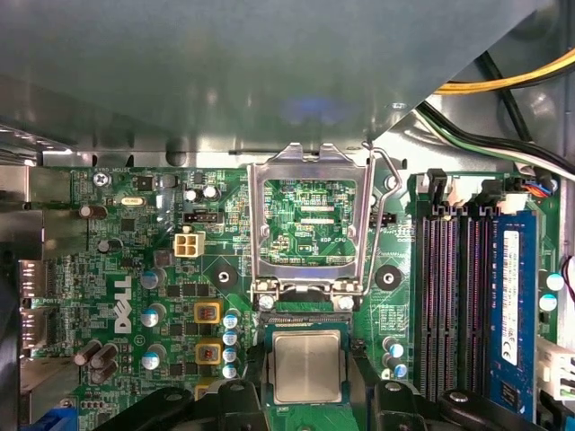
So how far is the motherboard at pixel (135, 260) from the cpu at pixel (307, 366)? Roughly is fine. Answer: roughly 9 centimetres
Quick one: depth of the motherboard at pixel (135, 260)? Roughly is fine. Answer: roughly 16 centimetres
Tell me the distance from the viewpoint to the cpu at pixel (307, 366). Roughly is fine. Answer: roughly 16 centimetres
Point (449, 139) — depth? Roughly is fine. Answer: roughly 16 centimetres
